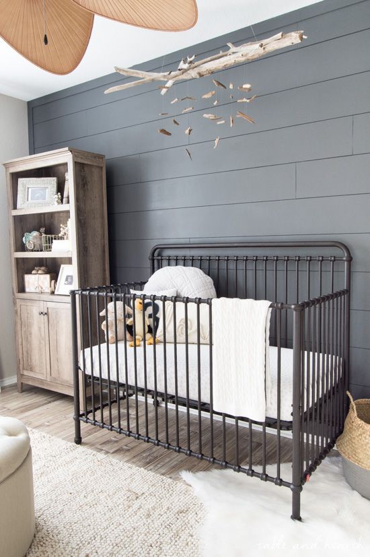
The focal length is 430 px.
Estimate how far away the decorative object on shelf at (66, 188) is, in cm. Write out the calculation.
Edge pixels: (66, 172), (65, 204)
True span ≈ 22.5 cm
Span in pixels = √((66 − 65)² + (204 − 172)²) = 32 px
Distance from the camera = focal length × true span ÷ span in pixels = 430 × 22.5 ÷ 32 = 302.3 cm
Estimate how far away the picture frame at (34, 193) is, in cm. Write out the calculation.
Edge pixels: (17, 192), (57, 192)
True span ≈ 30.3 cm
Span in pixels = 57 − 17 = 40 px
Distance from the camera = focal length × true span ÷ span in pixels = 430 × 30.3 ÷ 40 = 325.7 cm
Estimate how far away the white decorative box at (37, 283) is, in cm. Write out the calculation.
Edge pixels: (23, 283), (55, 283)
True span ≈ 24.5 cm
Span in pixels = 55 − 23 = 32 px
Distance from the camera = focal length × true span ÷ span in pixels = 430 × 24.5 ÷ 32 = 329.2 cm
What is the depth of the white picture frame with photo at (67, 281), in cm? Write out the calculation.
Edge pixels: (71, 264), (65, 295)
True span ≈ 23.4 cm
Span in pixels = √((71 − 65)² + (295 − 264)²) = 32 px
Distance from the camera = focal length × true span ÷ span in pixels = 430 × 23.4 ÷ 32 = 314.4 cm
